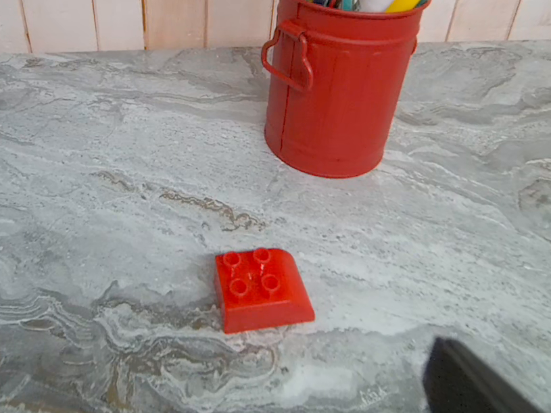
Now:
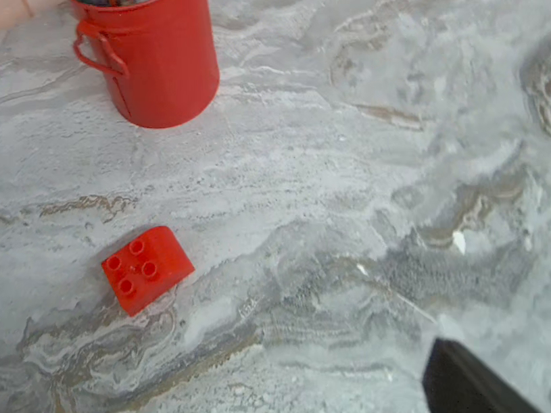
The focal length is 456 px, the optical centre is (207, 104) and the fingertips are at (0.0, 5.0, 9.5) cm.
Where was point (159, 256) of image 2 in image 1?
[285, 276]
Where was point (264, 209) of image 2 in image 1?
[414, 297]
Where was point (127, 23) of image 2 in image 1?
[333, 31]
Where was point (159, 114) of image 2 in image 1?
[314, 154]
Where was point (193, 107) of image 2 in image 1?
[350, 166]
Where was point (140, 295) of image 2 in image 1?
[247, 310]
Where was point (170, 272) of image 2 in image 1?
[289, 301]
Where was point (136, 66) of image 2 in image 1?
[321, 82]
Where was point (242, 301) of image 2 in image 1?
[367, 384]
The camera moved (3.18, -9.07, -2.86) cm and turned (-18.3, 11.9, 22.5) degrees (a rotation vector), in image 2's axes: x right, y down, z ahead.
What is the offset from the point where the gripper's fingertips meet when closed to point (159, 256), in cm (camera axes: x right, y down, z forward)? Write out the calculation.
Same point in image 1: (285, 276)
Lens distortion: small
Corrected for the turn = (285, 276) rotated by (18.3, -11.9, -22.5) degrees = (217, 103)
Parallax in y = 103 - 256 = -153 px
Pixels from centre = 103 - 104 = -1 px
Depth = (focal length × move down - pixels from centre × move ahead) / parallax = (456 × (-9.07) - (-1) × (-2.86)) / (-153) = (-4135.92 - 2.86) / (-153) = -4138.78 / (-153) = 27.1 cm
Right of the camera ≈ -2.9 cm
Down from the camera ≈ 8.4 cm
From the fingertips = (right, down, depth) - fingertips = (-2.9, 8.4, 27.1) - (0.0, 5.0, 9.5) = (-2.9, 3.4, 17.6) cm
Is that point where the fingertips would close? no
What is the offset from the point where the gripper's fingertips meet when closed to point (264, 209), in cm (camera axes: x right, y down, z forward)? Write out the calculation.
Same point in image 1: (414, 297)
Lens distortion: small
Corrected for the turn = (414, 297) rotated by (18.3, -11.9, -22.5) degrees = (326, 73)
Parallax in y = 73 - 209 = -136 px
Pixels from centre = 73 - 104 = -31 px
Depth = (focal length × move down - pixels from centre × move ahead) / parallax = (456 × (-9.07) - (-31) × (-2.86)) / (-136) = (-4135.92 - 88.66) / (-136) = -4224.58 / (-136) = 31.1 cm
Right of the camera ≈ 3.9 cm
Down from the camera ≈ 6.7 cm
From the fingertips = (right, down, depth) - fingertips = (3.9, 6.7, 31.1) - (0.0, 5.0, 9.5) = (3.9, 1.7, 21.6) cm
Is that point where the fingertips would close? no
